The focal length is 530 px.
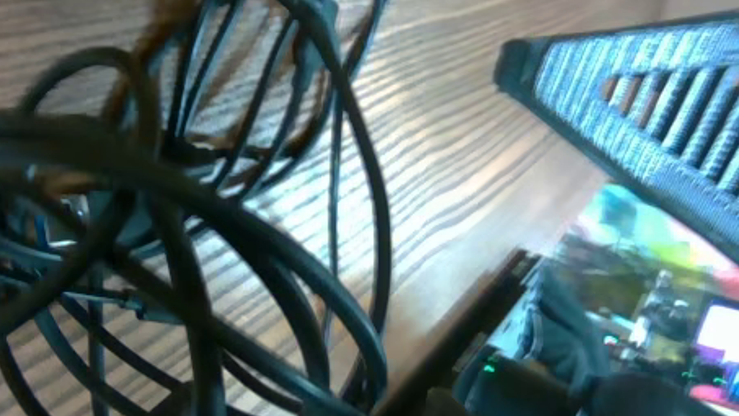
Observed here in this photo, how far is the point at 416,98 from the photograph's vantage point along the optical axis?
0.264 metres

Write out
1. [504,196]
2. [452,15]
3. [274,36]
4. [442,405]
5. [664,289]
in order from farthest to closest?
[664,289] > [504,196] > [452,15] > [274,36] > [442,405]

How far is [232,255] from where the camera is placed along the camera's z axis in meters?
0.190

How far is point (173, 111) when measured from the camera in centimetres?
15.1

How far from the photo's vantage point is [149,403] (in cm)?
17.4

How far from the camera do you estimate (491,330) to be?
1.307 feet

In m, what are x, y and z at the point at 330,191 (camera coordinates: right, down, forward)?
(-0.017, -0.007, 0.227)

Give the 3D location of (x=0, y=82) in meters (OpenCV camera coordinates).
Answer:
(-0.083, -0.028, 0.112)

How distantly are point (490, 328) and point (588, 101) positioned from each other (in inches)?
11.59

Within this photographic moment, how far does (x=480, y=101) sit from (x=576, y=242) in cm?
229.1

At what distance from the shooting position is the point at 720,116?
13.6cm

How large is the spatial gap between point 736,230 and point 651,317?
2.319 meters

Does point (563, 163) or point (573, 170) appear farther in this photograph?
point (573, 170)

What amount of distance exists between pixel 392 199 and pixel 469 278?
15.1 cm

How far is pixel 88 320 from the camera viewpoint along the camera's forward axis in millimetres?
143

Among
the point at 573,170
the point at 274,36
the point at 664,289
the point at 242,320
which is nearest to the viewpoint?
the point at 274,36

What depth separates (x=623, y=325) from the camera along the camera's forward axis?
83.80 inches

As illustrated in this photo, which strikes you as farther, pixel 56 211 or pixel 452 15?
pixel 452 15

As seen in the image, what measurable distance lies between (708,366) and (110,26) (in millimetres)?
2493

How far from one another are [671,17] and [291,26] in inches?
26.96

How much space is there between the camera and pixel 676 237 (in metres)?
2.284

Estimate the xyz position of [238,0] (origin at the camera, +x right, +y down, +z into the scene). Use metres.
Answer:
(-0.040, -0.063, 0.160)

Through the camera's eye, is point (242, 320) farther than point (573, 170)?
No
